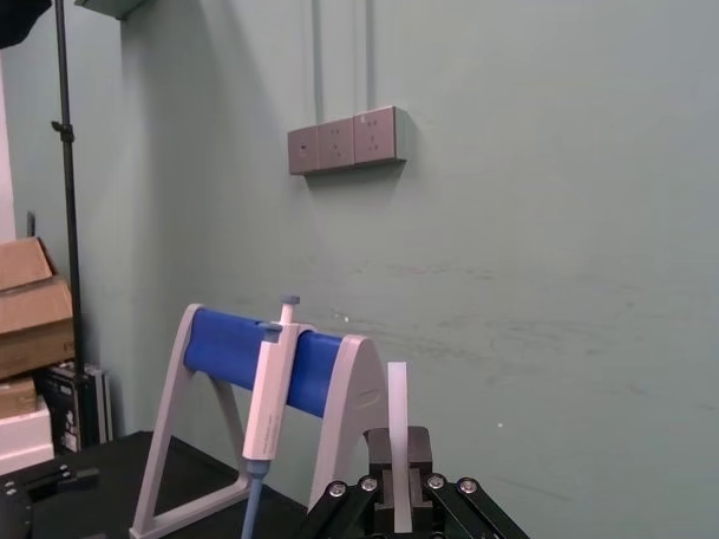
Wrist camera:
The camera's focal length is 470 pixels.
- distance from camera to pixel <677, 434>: 56.5 cm
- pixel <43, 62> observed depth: 192.4 cm
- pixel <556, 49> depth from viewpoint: 63.3 cm
